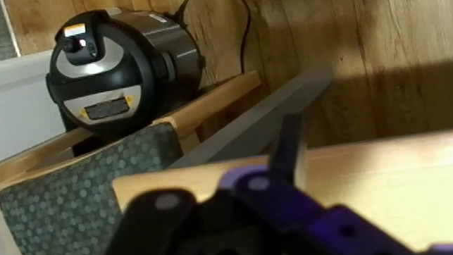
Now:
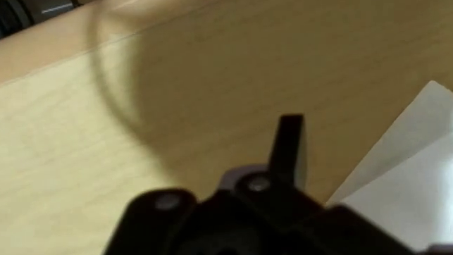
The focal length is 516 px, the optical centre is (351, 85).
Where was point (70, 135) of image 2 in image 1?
hidden
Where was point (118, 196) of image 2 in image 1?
out of view
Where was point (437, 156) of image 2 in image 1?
out of view
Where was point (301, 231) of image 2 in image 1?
on the gripper
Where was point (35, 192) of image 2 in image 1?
hidden
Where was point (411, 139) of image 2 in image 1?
out of view
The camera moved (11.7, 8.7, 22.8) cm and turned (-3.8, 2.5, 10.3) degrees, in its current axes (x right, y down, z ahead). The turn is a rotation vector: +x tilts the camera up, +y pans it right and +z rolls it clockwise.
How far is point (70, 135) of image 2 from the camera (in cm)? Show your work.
Same point in image 1: hidden, so can't triangulate
Depth ≈ 32.1 cm
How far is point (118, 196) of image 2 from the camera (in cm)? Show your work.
Same point in image 1: out of view, so can't triangulate
Depth ≈ 33.3 cm
